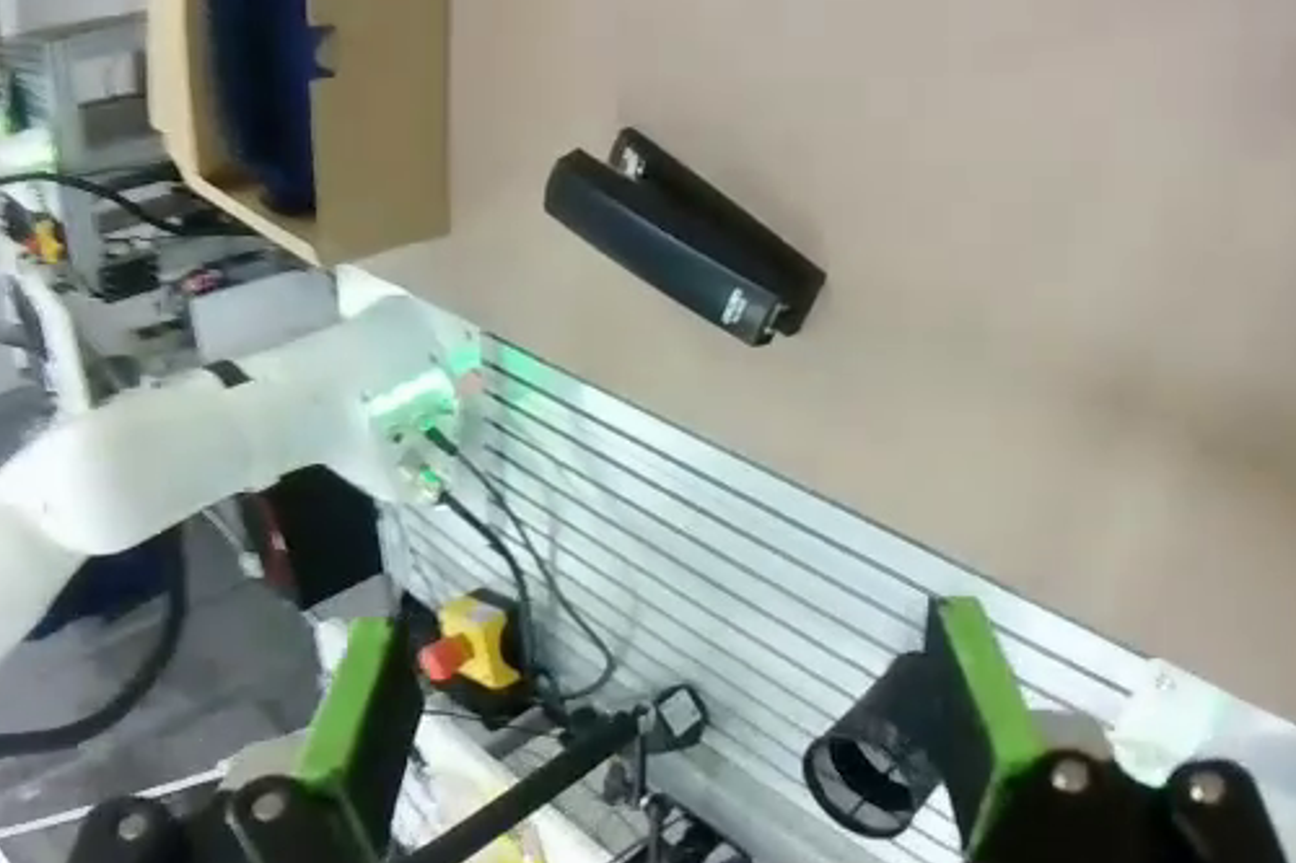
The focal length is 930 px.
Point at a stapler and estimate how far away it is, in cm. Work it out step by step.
Pixel: (682, 239)
Edge pixels: (565, 153), (801, 321)
Apparent size = sqrt((801 - 565)^2 + (321 - 153)^2) = 290 px
Actual size: about 11.9 cm
Distance from the camera = focal length * actual size / apparent size = 930 * 11.9 / 290 = 38.2 cm
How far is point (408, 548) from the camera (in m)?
1.03
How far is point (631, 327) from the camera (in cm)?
45.5
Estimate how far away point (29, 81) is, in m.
1.87
